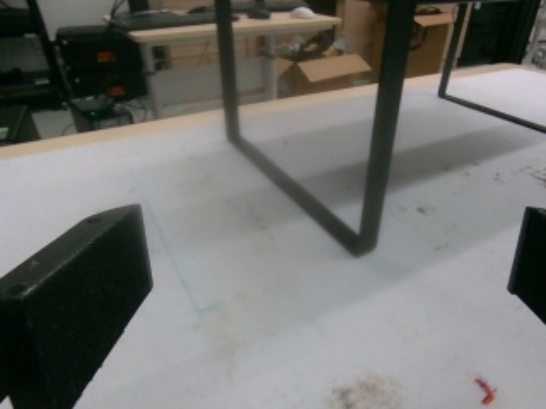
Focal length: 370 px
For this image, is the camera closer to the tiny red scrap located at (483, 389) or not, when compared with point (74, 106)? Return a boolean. true
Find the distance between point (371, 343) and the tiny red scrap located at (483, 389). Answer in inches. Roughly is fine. 2
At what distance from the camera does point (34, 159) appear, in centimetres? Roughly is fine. 35
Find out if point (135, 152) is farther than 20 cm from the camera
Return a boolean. true
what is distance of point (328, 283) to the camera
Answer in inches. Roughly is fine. 8
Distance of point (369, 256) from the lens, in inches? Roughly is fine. 9
